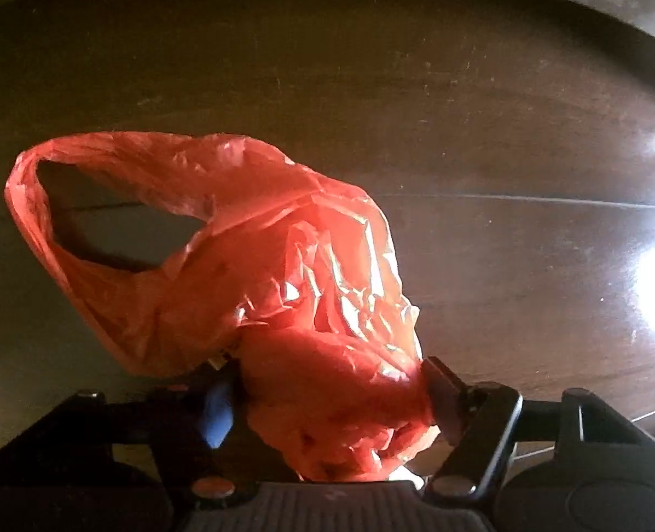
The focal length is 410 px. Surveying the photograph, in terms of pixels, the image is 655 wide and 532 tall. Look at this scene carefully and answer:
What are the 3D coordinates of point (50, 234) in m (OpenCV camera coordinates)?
(-0.125, -0.015, 0.154)

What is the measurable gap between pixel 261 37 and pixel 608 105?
0.197m

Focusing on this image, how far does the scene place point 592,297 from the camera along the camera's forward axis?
0.641 feet

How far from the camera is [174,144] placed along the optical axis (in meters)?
0.139

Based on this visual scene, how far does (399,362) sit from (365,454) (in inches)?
1.24

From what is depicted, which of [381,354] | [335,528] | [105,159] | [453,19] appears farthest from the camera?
[453,19]

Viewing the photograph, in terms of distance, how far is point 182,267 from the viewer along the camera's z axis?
0.136 meters

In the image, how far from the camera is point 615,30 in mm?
182

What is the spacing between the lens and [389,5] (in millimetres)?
170

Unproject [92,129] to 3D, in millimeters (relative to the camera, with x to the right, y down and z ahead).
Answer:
(-111, -64, 163)

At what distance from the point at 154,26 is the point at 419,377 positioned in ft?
0.629

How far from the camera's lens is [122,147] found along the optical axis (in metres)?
0.144

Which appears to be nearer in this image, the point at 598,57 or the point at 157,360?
the point at 157,360

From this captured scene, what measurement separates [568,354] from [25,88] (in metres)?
0.326

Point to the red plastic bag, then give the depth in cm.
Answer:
(251, 255), 13.1 cm

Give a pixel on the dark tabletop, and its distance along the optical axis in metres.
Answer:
[503, 123], 0.182 metres

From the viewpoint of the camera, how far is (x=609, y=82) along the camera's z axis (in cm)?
18.6

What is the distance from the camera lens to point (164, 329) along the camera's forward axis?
0.440ft

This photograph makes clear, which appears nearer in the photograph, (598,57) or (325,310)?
(325,310)
